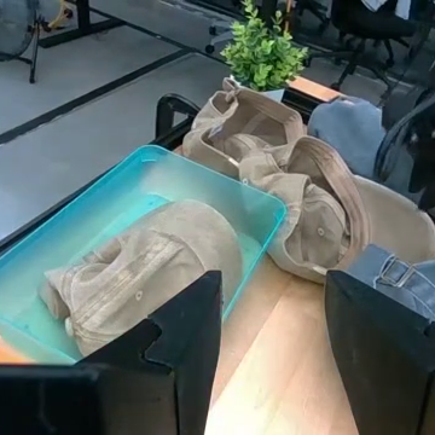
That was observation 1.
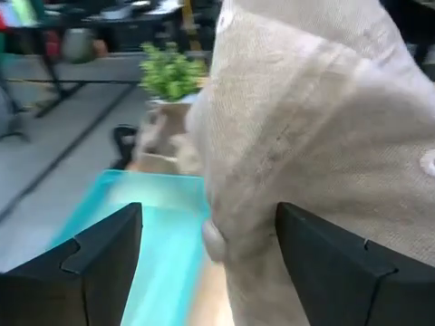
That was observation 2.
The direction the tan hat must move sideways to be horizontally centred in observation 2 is left.
